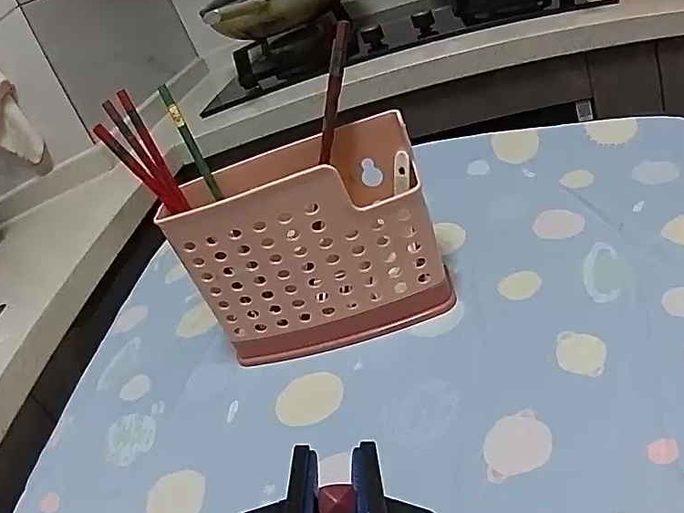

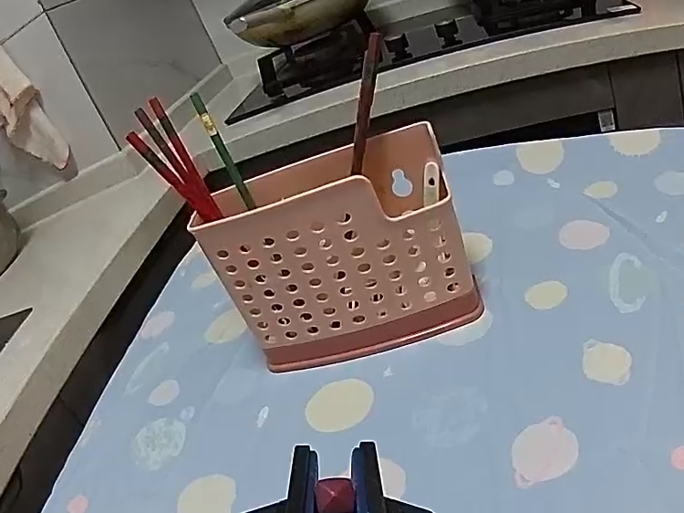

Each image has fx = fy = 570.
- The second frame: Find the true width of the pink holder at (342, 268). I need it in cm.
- That'd be about 17.9 cm.
